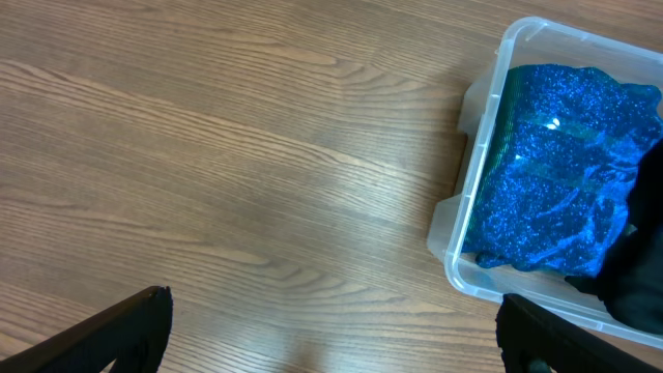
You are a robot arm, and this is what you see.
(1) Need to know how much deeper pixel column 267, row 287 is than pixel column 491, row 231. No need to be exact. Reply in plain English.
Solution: Around 4 inches deeper.
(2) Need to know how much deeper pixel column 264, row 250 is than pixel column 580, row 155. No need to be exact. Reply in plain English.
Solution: Around 5 inches deeper.
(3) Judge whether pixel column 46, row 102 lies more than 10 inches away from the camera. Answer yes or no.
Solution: Yes.
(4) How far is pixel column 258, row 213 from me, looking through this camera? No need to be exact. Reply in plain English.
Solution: About 18 inches.
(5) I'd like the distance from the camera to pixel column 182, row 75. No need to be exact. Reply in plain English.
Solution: 18 inches, roughly.
